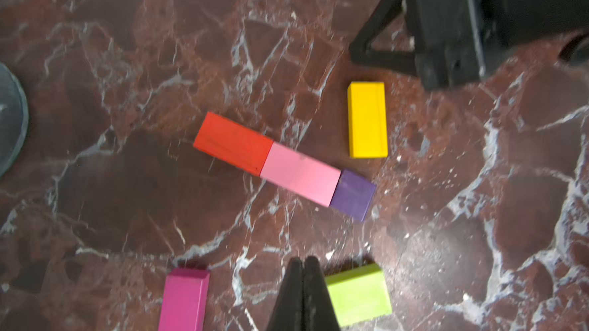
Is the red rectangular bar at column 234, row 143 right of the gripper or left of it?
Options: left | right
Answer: left
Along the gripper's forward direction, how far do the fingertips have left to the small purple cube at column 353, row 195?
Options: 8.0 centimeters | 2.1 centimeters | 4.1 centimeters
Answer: 8.0 centimeters
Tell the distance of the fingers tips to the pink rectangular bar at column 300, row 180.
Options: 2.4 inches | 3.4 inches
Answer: 3.4 inches
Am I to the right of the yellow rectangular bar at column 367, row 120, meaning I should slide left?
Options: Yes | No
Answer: No
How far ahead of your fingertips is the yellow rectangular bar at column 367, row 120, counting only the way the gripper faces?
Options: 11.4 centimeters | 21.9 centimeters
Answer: 11.4 centimeters
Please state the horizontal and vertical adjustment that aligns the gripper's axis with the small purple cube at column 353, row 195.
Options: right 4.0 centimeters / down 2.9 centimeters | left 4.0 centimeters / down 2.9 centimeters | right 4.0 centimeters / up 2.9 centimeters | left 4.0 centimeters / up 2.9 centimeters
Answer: right 4.0 centimeters / down 2.9 centimeters
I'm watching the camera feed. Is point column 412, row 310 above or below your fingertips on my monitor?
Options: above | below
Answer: below
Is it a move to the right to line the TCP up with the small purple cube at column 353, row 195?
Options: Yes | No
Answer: Yes
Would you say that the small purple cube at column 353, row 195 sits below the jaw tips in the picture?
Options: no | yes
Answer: no
